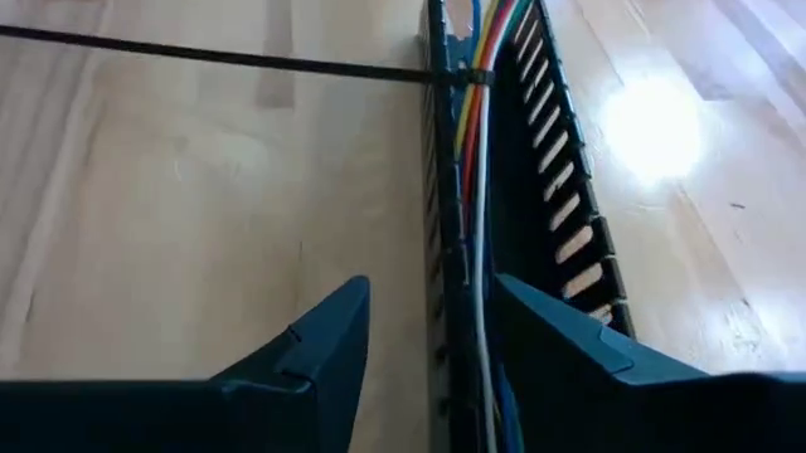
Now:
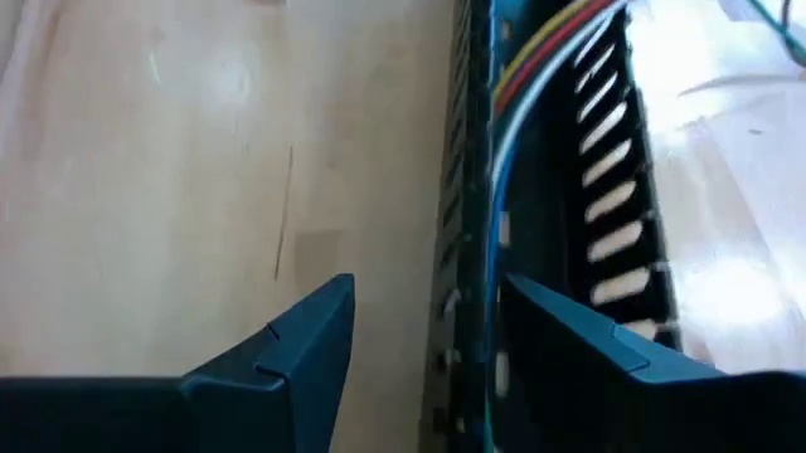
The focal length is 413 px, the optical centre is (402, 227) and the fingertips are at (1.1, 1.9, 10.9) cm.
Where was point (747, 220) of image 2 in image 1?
[728, 280]
